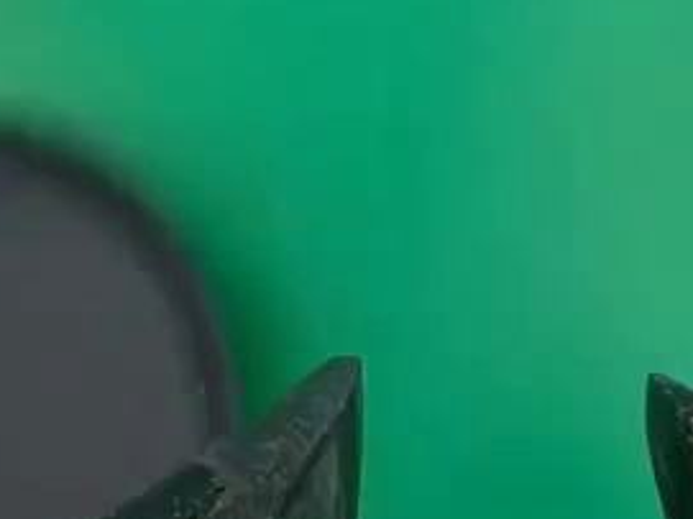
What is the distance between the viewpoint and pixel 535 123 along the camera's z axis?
0.23 m

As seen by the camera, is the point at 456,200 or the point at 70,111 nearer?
the point at 456,200

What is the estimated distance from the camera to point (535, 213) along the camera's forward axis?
0.23 metres

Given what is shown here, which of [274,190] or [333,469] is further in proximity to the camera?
[274,190]

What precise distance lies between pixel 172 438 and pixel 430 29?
0.14 m

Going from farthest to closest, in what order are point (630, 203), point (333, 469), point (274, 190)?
1. point (274, 190)
2. point (630, 203)
3. point (333, 469)

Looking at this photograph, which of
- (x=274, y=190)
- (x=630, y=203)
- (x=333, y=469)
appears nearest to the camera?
(x=333, y=469)

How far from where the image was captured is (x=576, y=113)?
0.751 ft

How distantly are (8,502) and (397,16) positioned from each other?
0.18m

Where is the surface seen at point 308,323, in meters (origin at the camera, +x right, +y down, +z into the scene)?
(-0.010, 0.018, 0.233)

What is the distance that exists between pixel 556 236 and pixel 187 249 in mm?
106

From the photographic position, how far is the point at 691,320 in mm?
208

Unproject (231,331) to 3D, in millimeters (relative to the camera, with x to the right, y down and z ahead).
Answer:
(-32, 20, 238)

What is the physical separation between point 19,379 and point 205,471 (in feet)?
0.63

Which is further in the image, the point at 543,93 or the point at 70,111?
the point at 70,111

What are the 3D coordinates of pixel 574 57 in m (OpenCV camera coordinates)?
(0.066, -0.058, 0.233)

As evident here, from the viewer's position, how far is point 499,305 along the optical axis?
221mm

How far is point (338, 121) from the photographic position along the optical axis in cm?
24.7

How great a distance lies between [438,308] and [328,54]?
0.283 ft

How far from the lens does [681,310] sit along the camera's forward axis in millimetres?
210

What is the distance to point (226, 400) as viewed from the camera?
223mm

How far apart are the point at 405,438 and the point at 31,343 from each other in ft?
0.37

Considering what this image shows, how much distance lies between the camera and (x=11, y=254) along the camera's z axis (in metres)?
0.26
